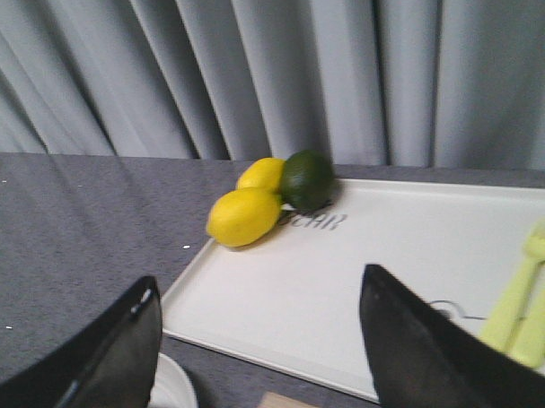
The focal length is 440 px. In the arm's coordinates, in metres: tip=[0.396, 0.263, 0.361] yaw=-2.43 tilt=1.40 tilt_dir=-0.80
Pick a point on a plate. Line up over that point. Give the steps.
Plate: pixel (172, 390)
Spot straight below the gripper: below the picture
Error right in the picture: about -0.146 m
Error up in the picture: about 0.144 m
Picture right, in the arm's axes = (cos(yaw), sin(yaw)) = (cos(-2.43), sin(-2.43)) = (-0.757, -0.653)
Picture up, in the arm's axes = (-sin(yaw), cos(yaw)) = (0.653, -0.757)
Move = error right * picture right + error up * picture up = -0.146 * (-0.757, -0.653) + 0.144 * (0.653, -0.757) = (0.205, -0.014) m
Goal = tip + move = (0.396, 0.263) + (0.205, -0.014) = (0.601, 0.249) m
Length of the move = sqrt(0.205^2 + (-0.014)^2) = 0.205 m
Lined up to begin with (within 0.02 m)? 0.205 >= 0.02, so no
